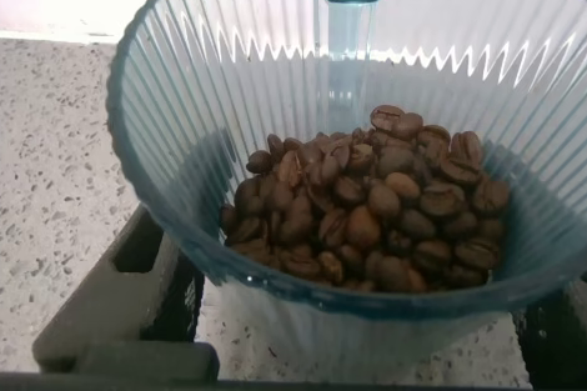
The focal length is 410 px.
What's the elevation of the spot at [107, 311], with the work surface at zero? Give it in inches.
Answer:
It's 3.1 inches up.
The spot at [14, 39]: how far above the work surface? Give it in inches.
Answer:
It's 0.0 inches up.
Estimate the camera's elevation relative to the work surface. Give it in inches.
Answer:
The camera is at 5.9 inches.
